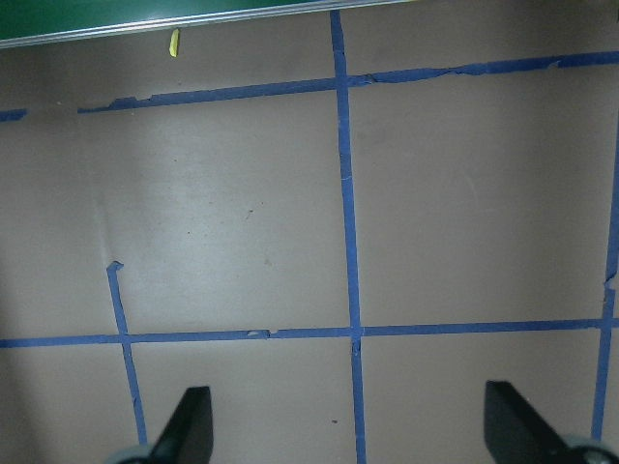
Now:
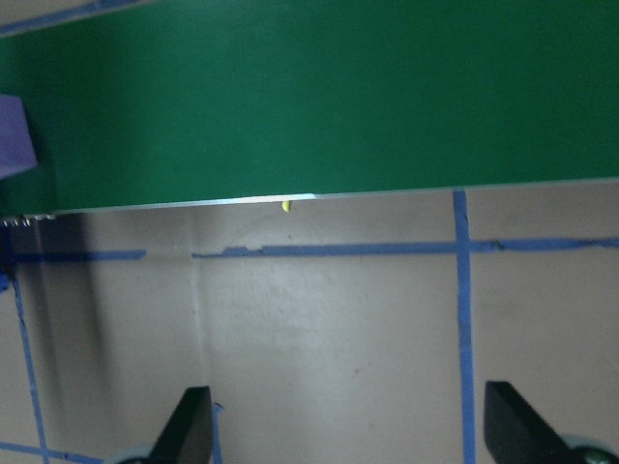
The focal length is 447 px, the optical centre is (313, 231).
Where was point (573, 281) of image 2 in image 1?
[432, 108]
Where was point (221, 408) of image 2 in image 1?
[120, 266]
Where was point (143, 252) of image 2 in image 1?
[24, 112]
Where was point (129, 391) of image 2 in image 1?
[19, 263]
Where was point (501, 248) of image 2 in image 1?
[374, 81]
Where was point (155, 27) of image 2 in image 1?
out of view
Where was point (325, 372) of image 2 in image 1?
[222, 217]
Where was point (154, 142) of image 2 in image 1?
out of view
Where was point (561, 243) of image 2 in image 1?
[422, 73]
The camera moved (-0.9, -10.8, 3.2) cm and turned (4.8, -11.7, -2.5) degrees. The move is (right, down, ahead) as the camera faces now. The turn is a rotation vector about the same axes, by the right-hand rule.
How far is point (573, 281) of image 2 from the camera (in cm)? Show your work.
In image 1: (432, 108)
Lens distortion: small
Corrected for the turn = (432, 108) rotated by (-4.8, 11.7, 2.5) degrees = (538, 147)
Shift in y = 147 - 281 = -134 px
Pixels from centre = 147 - 231 = -84 px
Depth = (focal length * move down - pixels from centre * move ahead) / shift = (447 * (-10.8) - (-84) * 3.2) / (-134) = (-4827.6 - (-268.8)) / (-134) = -4558.8 / (-134) = 34.0 cm
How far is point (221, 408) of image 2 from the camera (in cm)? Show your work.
In image 1: (120, 266)
Lens distortion: small
Corrected for the turn = (120, 266) rotated by (-4.8, 11.7, 2.5) degrees = (218, 295)
Shift in y = 295 - 408 = -113 px
Pixels from centre = 295 - 231 = 64 px
Depth = (focal length * move down - pixels from centre * move ahead) / shift = (447 * (-10.8) - 64 * 3.2) / (-113) = (-4827.6 - 204.8) / (-113) = -5032.4 / (-113) = 44.5 cm
